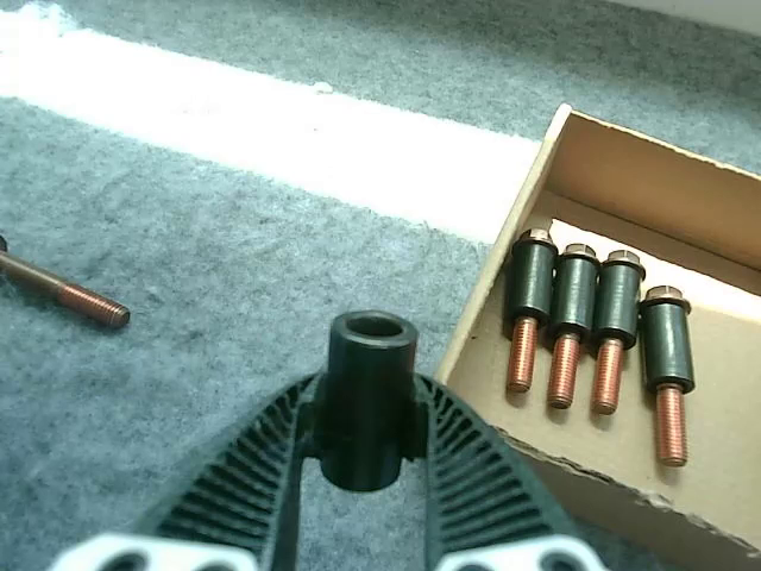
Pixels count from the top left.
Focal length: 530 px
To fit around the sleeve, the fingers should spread two centimetres.
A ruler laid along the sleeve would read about four centimetres.
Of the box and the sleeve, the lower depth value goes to the sleeve.
